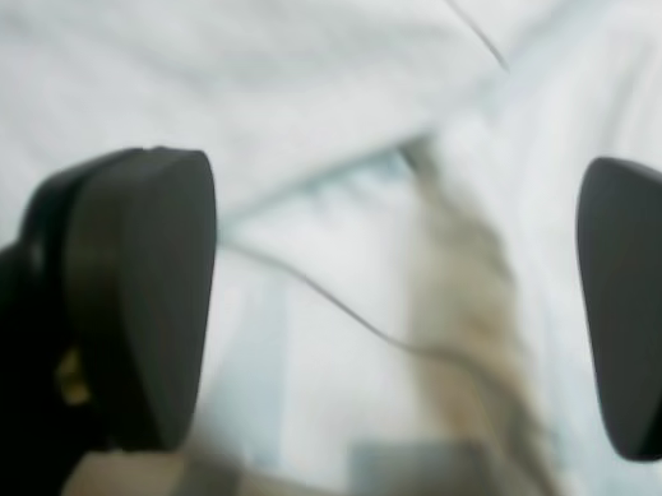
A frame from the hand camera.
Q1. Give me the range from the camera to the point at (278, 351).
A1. 7 inches.

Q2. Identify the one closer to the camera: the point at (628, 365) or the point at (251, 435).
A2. The point at (628, 365).

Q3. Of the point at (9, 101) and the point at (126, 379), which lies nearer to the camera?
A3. The point at (126, 379).

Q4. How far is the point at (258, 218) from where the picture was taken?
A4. 8 inches.

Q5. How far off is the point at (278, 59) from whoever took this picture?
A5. 8 inches.

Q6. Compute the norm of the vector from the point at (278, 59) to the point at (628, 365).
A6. 5 inches.

